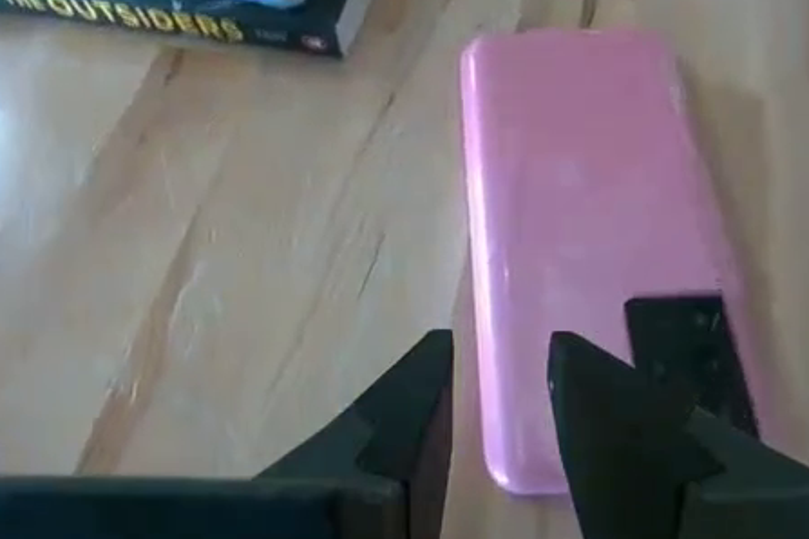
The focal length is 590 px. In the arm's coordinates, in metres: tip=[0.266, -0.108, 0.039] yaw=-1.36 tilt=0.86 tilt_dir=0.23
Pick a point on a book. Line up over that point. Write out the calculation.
Book: at (133, 8)
Going straight down, the gripper lands at: (488, 414)
Error right in the picture ≈ -0.128 m
Error up in the picture ≈ 0.152 m
Picture right, in the arm's axes = (cos(yaw), sin(yaw)) = (cos(-1.36), sin(-1.36)) = (0.209, -0.978)
Picture up, in the arm's axes = (-sin(yaw), cos(yaw)) = (0.978, 0.209)
Move = error right × picture right + error up × picture up = -0.128 × (0.209, -0.978) + 0.152 × (0.978, 0.209) = (0.122, 0.157) m
Target = tip + move = (0.266, -0.108) + (0.122, 0.157) = (0.388, 0.049) m
Length of the move = √(0.122² + 0.157²) = 0.199 m
Lined up before the move (within 0.02 m)? 0.199 ≥ 0.02, so no
